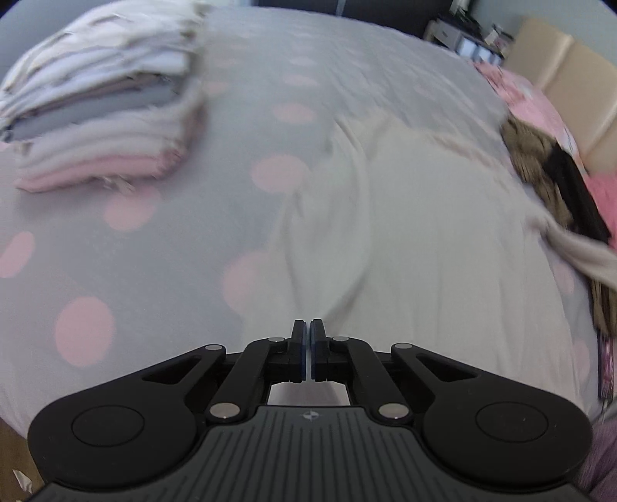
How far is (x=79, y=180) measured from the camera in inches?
9.86

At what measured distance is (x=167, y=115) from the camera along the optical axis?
0.774 feet

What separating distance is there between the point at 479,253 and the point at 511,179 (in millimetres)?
281

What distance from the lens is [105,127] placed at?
0.699ft

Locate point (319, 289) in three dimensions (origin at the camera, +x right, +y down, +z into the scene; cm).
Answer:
(0.7, 2.8, 25.3)

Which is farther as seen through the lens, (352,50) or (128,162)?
(352,50)

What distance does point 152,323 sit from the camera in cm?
21.0

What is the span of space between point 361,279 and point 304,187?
0.125 metres

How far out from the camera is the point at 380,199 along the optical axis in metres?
0.333

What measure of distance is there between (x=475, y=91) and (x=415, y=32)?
1.634m

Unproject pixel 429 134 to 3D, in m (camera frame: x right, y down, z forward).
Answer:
(0.218, -0.228, 0.464)

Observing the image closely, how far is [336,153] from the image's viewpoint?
365 millimetres

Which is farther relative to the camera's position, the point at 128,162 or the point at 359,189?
the point at 359,189

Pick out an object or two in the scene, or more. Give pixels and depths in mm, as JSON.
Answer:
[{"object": "white garment", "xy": [417, 232], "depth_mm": 315}, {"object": "bed", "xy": [247, 116], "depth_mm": 380}]

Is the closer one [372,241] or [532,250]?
[372,241]

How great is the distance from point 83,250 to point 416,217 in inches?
14.86

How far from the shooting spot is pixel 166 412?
0.054 metres

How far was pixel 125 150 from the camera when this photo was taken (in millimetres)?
240
